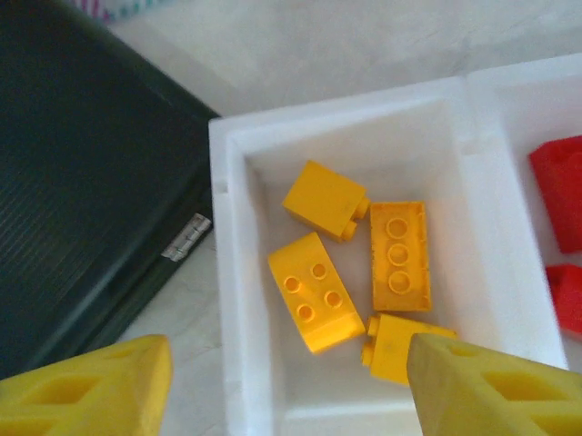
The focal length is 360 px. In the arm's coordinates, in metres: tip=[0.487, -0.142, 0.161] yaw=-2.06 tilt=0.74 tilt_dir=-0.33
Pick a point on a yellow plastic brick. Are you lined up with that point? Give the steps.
Yellow plastic brick: at (316, 297)
Going straight down, the gripper lands at: (313, 336)
Gap right in the picture ≈ 0.002 m
Gap up in the picture ≈ 0.019 m
Picture right, in the arm's axes = (cos(yaw), sin(yaw)) = (cos(-2.06), sin(-2.06)) = (-0.470, -0.883)
Picture up, in the arm's axes = (-sin(yaw), cos(yaw)) = (0.883, -0.470)
Move = gap right × picture right + gap up × picture up = 0.002 × (-0.470, -0.883) + 0.019 × (0.883, -0.470) = (0.016, -0.011) m
Goal = tip + move = (0.487, -0.142) + (0.016, -0.011) = (0.503, -0.153) m
Distance to move = √(0.016² + (-0.011)²) = 0.019 m
Lined up (within 0.02 m)? 0.019 < 0.02, so yes
